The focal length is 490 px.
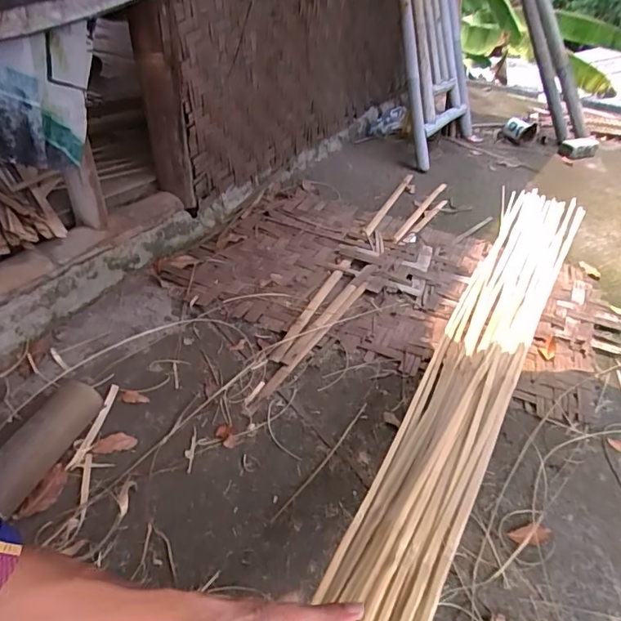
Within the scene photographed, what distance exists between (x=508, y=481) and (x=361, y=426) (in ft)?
0.945

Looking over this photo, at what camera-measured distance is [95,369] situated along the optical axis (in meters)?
1.026

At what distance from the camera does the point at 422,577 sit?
22.38 inches

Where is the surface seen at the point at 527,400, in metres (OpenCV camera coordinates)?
(0.472, 0.197, 1.060)

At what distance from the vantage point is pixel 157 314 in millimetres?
1194

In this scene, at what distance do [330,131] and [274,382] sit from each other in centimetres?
127.9

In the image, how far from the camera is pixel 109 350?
3.535 ft

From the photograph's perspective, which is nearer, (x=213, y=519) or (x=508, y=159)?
(x=213, y=519)

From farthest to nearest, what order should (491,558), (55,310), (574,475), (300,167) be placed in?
(300,167)
(55,310)
(574,475)
(491,558)

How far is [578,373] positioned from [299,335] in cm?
66.0

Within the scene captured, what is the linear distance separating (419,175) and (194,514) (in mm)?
1586

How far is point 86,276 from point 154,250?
0.219 m

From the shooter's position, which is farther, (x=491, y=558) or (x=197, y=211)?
(x=197, y=211)

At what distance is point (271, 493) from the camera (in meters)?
0.849

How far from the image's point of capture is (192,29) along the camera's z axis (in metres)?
1.166

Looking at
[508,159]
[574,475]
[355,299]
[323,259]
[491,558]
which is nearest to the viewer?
[491,558]

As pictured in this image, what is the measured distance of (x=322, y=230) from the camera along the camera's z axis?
1566 mm

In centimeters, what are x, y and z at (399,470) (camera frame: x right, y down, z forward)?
(13.1, 23.7, 72.2)

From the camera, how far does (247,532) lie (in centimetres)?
79.1

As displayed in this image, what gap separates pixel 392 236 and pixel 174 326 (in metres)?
0.735

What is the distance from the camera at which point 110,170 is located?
1.349 metres

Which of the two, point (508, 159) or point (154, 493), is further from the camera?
point (508, 159)

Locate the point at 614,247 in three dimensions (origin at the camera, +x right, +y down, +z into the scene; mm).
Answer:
(1021, -210, 1637)
